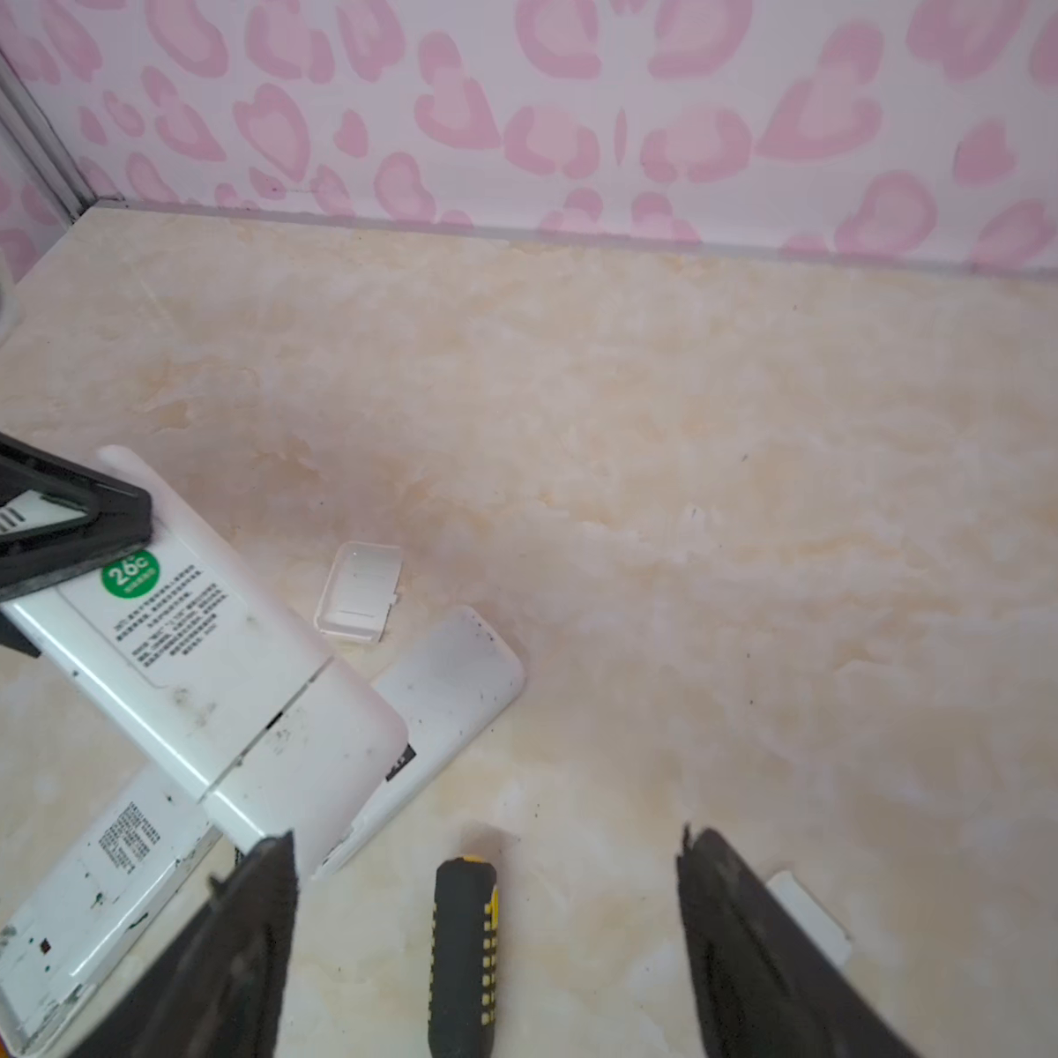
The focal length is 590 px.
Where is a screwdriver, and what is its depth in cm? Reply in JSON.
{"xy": [465, 943], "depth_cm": 23.1}
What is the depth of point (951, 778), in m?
0.257
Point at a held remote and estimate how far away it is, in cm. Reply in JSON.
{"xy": [225, 677], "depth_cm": 16.9}
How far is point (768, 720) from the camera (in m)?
0.279
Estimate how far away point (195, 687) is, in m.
0.165
